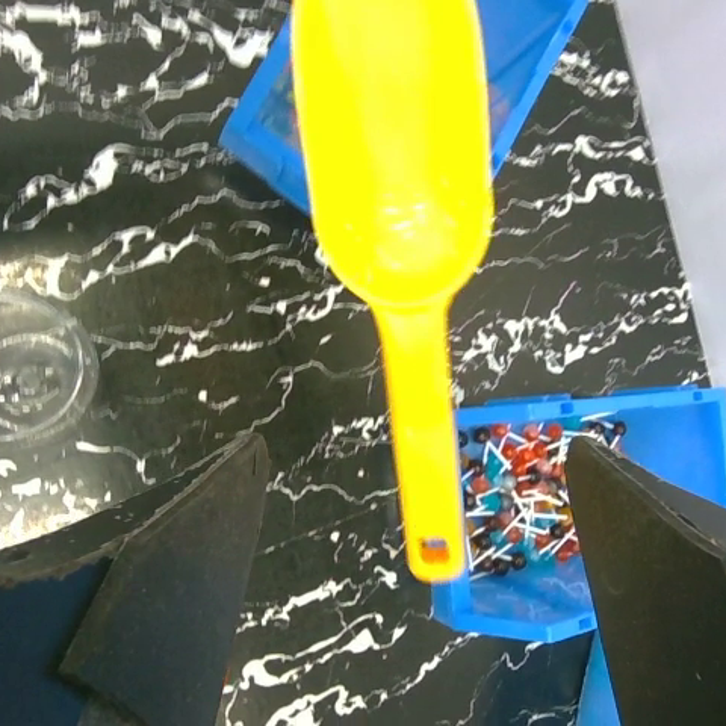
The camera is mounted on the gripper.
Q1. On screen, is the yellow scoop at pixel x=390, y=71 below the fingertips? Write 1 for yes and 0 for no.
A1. 0

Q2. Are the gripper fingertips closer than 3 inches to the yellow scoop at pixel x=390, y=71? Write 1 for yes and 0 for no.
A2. 0

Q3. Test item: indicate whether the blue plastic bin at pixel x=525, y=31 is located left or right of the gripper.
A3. right

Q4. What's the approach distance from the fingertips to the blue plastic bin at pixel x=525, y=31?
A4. 17.0 inches

